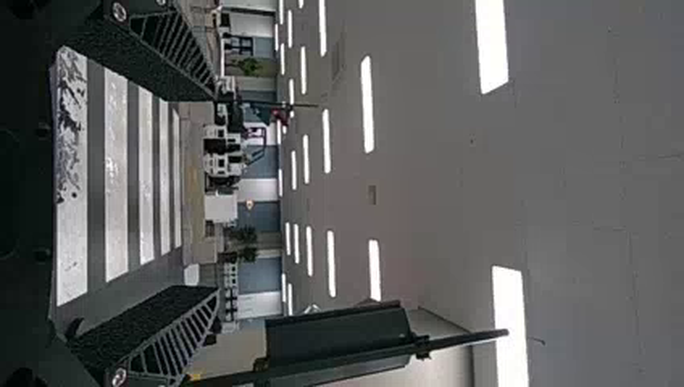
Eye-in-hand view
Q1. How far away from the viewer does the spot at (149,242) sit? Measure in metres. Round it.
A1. Close to 4.00m.

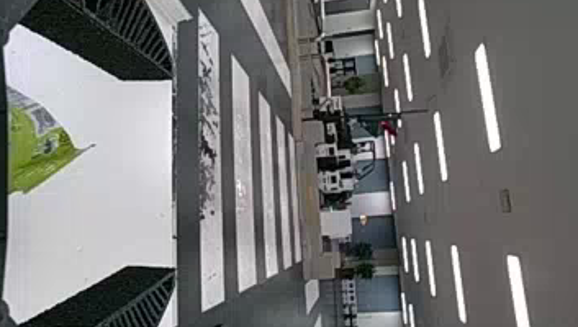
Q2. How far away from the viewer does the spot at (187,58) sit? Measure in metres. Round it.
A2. Close to 2.54m.

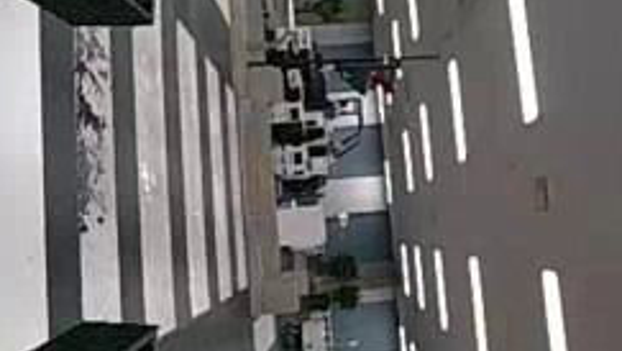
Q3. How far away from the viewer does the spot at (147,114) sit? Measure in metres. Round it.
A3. Close to 3.48m.

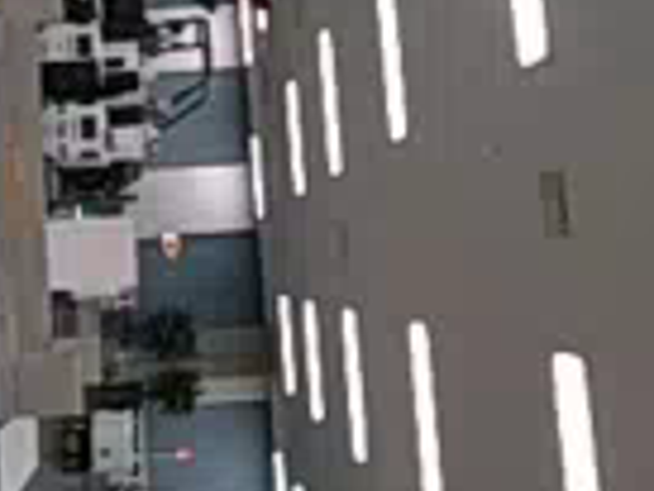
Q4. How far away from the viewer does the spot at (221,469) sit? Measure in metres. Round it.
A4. Close to 15.02m.

